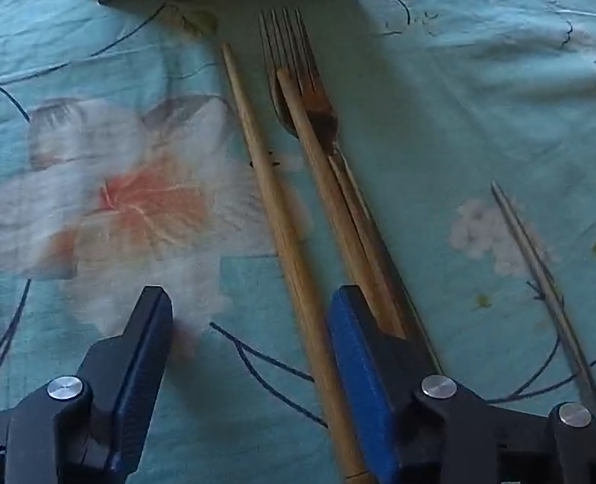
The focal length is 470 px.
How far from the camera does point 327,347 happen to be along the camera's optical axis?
12.9 cm

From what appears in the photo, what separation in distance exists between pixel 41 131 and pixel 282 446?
0.132 meters

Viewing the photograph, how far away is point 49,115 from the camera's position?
15.1 centimetres

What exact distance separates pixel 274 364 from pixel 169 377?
2.8 centimetres

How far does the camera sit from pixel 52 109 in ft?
0.502

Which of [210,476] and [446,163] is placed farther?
[446,163]

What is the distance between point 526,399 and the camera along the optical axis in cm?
13.2

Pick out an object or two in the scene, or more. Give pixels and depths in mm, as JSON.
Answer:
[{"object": "bamboo chopstick", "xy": [282, 238], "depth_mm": 143}, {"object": "metal fork", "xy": [294, 55], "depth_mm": 189}, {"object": "metal chopstick", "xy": [549, 291], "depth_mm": 153}]

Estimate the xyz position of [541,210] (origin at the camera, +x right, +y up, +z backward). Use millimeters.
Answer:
(99, 10, -172)

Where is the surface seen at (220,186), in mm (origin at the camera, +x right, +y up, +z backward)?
(-25, 18, -150)

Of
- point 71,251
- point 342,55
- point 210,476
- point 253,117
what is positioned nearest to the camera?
point 210,476

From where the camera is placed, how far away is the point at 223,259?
138mm

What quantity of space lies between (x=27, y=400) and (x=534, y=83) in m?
0.253

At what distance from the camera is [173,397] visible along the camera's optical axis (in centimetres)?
11.5

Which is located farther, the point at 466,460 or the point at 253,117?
the point at 253,117

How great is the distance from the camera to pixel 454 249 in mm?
155

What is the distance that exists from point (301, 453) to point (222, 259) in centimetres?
6.0

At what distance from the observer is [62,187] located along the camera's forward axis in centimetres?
13.8
